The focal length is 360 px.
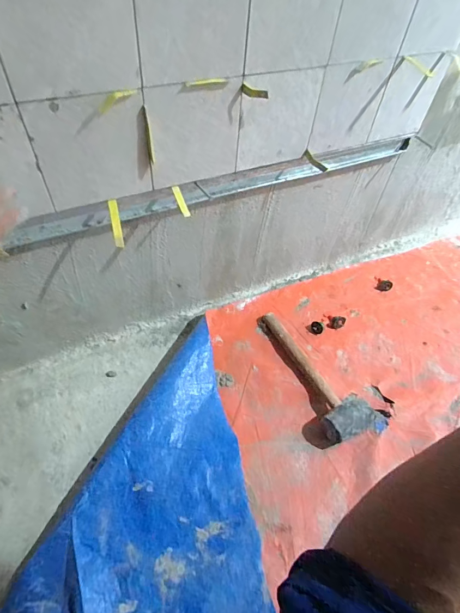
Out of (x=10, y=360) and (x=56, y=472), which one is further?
(x=10, y=360)

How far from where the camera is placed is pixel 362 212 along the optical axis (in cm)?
95.9

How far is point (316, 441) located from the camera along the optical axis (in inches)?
29.15

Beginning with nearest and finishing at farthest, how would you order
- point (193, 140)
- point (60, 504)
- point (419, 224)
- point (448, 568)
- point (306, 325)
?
point (448, 568) → point (193, 140) → point (60, 504) → point (306, 325) → point (419, 224)

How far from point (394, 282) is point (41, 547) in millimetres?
1026

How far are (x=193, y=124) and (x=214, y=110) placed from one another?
3.7 centimetres

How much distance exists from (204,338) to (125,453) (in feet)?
0.937

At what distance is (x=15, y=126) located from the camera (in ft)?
1.419

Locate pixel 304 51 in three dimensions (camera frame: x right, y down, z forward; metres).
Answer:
(0.110, -0.378, 0.539)

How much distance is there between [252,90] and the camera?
526 millimetres

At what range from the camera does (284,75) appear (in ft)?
1.807

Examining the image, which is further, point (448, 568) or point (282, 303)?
point (282, 303)

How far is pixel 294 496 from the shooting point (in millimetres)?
680

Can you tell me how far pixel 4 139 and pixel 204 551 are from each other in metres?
0.684

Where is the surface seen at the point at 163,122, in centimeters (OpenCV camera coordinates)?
(-9.5, -26.2, 51.7)

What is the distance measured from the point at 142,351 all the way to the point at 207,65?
23.06 inches

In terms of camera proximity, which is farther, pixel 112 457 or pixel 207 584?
pixel 112 457

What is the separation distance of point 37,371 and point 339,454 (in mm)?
662

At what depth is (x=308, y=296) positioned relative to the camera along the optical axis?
1000 mm

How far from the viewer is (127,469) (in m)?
0.661

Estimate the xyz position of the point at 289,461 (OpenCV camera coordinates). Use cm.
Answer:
(11.8, 30.8, 71.9)

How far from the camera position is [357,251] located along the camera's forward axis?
109.6 centimetres

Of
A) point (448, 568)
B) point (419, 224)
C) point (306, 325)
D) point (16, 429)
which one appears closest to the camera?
point (448, 568)
